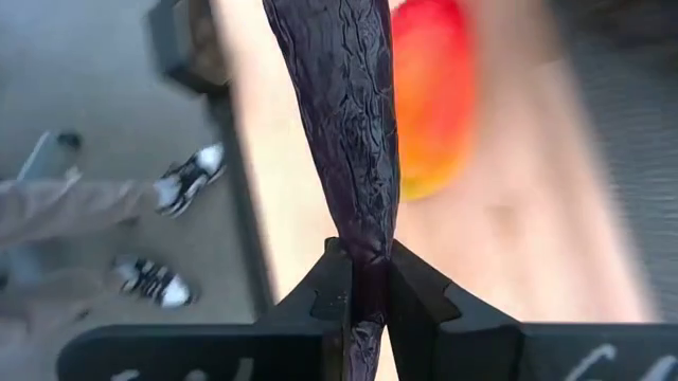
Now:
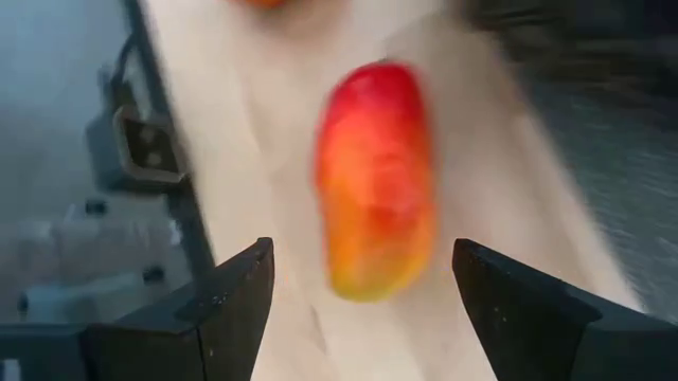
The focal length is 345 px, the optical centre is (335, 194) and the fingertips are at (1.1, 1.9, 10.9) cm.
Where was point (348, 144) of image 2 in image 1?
[410, 54]
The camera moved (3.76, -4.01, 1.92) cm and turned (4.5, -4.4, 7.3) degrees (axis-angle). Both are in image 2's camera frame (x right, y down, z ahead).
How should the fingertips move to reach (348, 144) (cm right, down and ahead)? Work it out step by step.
Same point in image 1: (410, 54)
Lens distortion: small
With the camera's turn undone = (410, 54) rotated by (-4.5, 4.4, -7.3) degrees = (419, 73)
Parallax in x = 419 - 348 = 71 px
Pixels from centre = 419 - 335 = 84 px
Depth = (focal length * move right - pixels from centre * move ahead) / parallax = (345 * 3.76 - 84 * 1.92) / 71 = (1297.2 - 161.28) / 71 = 1135.92 / 71 = 16.0 cm
Right of the camera = (x - centre x) * depth / focal length = (348 - 335) * 16.0 / 345 = 0.6 cm
Down from the camera = (y - centre y) * depth / focal length = (144 - 194) * 16.0 / 345 = -2.3 cm
From the fingertips = (right, down, depth) - fingertips = (0.6, -2.3, 16.0) - (1.1, 1.9, 10.9) = (-0.5, -4.2, 5.1) cm
If I closed now, would that point be between the fingertips? no
